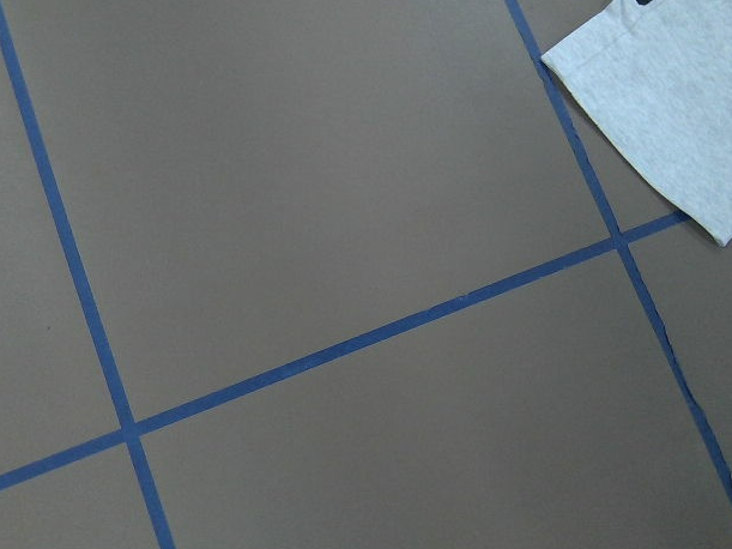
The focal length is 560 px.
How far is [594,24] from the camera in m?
0.473

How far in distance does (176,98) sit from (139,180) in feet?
0.237

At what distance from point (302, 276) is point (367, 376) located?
0.091 meters

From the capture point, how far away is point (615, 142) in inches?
18.06

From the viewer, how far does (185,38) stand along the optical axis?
0.449m

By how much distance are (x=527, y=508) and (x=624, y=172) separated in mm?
278

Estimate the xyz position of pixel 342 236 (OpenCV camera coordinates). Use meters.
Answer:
(-0.019, -0.030, 0.435)

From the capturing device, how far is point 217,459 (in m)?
0.406

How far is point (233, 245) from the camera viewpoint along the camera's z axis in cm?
42.8

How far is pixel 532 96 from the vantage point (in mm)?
463

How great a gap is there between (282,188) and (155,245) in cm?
10.6

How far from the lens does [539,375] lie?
43.0 centimetres

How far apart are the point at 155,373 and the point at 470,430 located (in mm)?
239

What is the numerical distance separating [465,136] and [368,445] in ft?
0.837

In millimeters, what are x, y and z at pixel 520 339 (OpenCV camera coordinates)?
(120, 51, 433)

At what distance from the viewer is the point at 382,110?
0.452 m

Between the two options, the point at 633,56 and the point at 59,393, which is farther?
the point at 633,56

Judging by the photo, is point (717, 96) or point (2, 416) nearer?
point (2, 416)

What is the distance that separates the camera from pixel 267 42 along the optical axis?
1.488 feet

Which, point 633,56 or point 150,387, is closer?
point 150,387

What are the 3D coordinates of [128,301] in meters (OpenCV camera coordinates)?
(-0.178, 0.020, 0.417)
